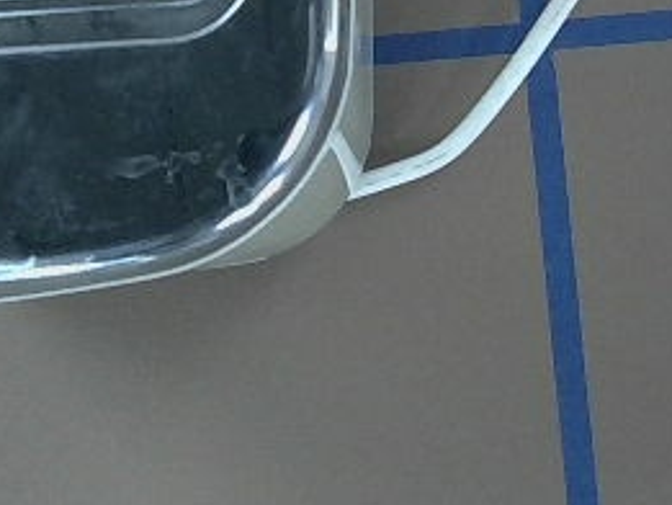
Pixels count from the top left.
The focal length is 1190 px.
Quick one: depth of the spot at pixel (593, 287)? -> That's 38.8 centimeters.
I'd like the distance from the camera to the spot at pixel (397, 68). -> I'd say 39.0 centimeters.
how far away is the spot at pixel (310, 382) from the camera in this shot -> 39.5 centimeters, roughly.
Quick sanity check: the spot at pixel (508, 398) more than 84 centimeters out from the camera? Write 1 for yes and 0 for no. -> 0
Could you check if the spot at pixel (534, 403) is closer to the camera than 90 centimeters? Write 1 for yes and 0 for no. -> 1
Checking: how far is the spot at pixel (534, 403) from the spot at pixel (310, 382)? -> It comes to 7.3 centimeters.
